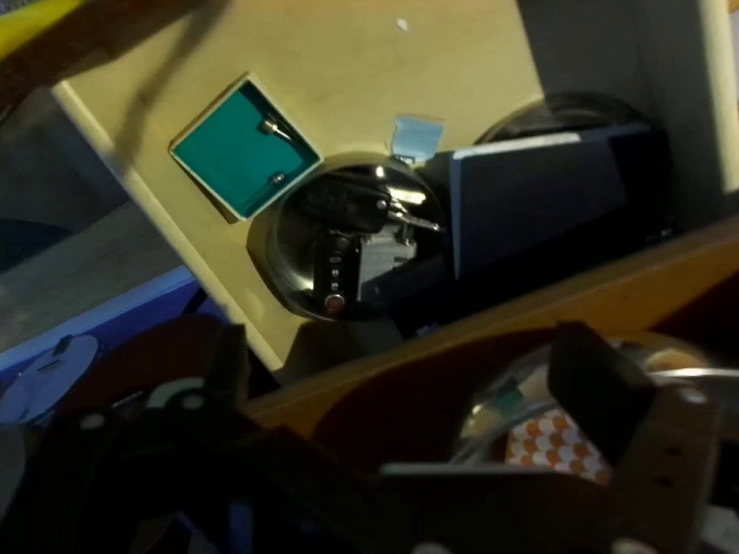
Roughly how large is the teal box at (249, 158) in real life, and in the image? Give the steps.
Physical span ~ 7.4 cm
Edge pixels: (207, 109), (280, 194)
Apparent span = sqrt((280 - 207)**2 + (194 - 109)**2) = 112 px
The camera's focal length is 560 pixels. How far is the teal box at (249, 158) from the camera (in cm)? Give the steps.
Depth = focal length * physical span / apparent span = 560 * 7.4 / 112 = 37.0 cm
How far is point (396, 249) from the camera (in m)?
0.406
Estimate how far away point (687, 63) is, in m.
0.291
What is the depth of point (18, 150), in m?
1.565
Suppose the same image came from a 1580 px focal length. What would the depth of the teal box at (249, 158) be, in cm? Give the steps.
Depth = focal length * physical span / apparent span = 1580 * 7.4 / 112 = 104.4 cm
